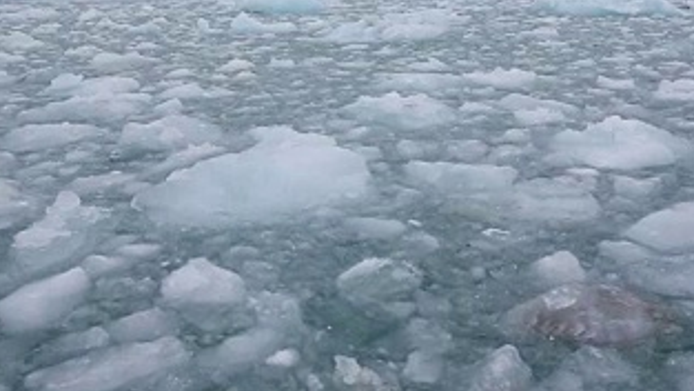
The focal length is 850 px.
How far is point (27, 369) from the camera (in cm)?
342.1
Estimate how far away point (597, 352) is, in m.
3.529
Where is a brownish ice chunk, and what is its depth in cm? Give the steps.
Pixel: (590, 316)
Edge pixels: (506, 316), (672, 318)
Apparent size = √((672 - 506)² + (318 - 316)²) = 166 px
Actual size ≈ 72.1 cm
Distance = focal length · actual size / apparent size = 850 · 72.1 / 166 = 369.2 cm
